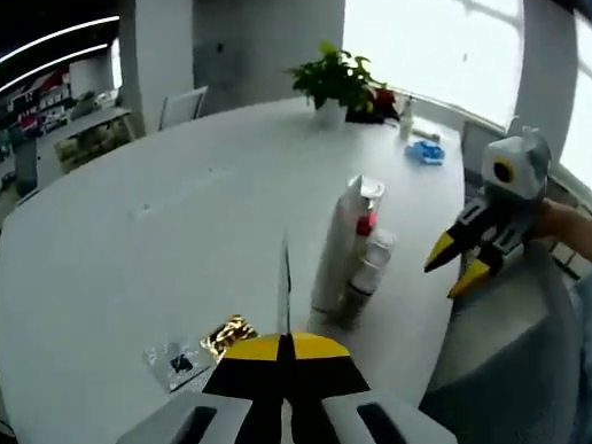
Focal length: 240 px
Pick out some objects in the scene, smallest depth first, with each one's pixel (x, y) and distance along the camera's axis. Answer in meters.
- white bottle: [370, 271], 0.210 m
- clear plastic packet: [176, 361], 0.237 m
- gold foil packet: [235, 329], 0.276 m
- blue plastic package: [425, 152], 0.682 m
- green potted plant: [337, 83], 0.814 m
- white chair: [186, 107], 1.116 m
- white bottle: [406, 116], 1.362 m

